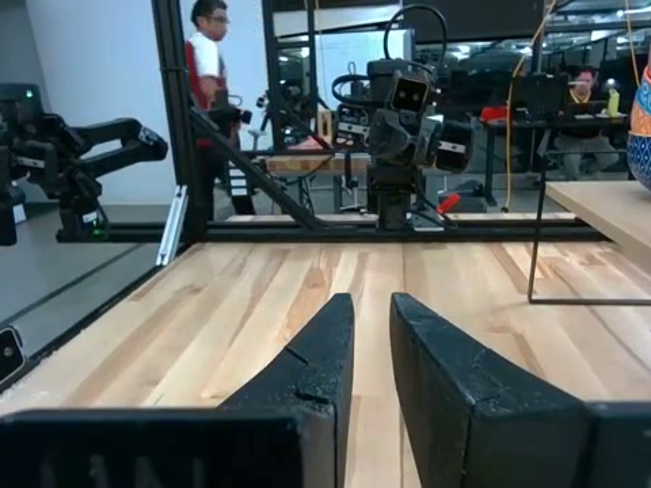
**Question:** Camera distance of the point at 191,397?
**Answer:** 15.2 inches

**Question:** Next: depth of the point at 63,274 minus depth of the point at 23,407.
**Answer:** 100.1 inches

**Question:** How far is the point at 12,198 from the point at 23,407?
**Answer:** 18.6 inches

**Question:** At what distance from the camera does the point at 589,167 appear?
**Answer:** 154.5 inches

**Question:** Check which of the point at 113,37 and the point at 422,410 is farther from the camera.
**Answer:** The point at 113,37

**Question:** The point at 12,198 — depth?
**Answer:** 28.6 inches

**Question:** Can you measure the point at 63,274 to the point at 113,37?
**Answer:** 81.3 inches

